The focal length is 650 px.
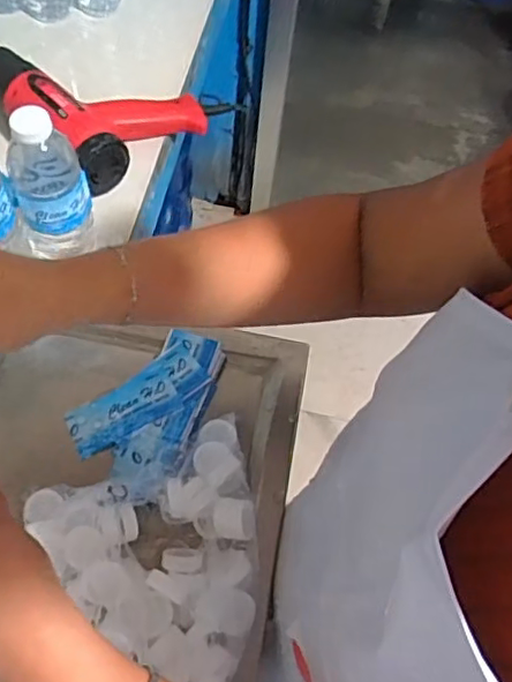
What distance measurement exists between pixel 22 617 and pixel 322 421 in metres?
1.263

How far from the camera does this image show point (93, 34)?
0.872 metres

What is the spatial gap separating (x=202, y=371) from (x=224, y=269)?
0.197 m

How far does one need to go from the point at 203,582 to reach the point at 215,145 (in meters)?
1.332

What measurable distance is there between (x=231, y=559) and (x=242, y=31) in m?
1.094

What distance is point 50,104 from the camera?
0.690 meters

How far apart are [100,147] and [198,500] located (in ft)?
1.263

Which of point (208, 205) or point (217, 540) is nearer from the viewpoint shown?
point (217, 540)

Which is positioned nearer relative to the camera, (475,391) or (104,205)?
(475,391)

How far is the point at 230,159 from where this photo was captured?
1.680 metres

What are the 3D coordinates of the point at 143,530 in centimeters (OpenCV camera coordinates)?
(-9.3, 15.5, 53.0)

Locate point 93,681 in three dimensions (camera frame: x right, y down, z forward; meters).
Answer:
(-0.078, 0.164, 0.309)

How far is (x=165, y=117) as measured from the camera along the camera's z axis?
754mm

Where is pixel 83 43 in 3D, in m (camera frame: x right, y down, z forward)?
(-0.233, -0.402, 0.871)

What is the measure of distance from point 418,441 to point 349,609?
0.090 metres

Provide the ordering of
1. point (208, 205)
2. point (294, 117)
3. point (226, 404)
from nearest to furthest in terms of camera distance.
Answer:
point (226, 404)
point (208, 205)
point (294, 117)

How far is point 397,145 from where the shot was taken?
6.705ft

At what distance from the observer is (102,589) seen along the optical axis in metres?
0.486

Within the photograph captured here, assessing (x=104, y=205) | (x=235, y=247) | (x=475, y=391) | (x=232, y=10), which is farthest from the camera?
(x=232, y=10)

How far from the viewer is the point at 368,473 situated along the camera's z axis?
0.367 meters

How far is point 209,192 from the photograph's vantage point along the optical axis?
5.777 ft

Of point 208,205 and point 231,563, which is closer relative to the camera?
point 231,563

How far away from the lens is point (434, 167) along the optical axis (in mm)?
2036
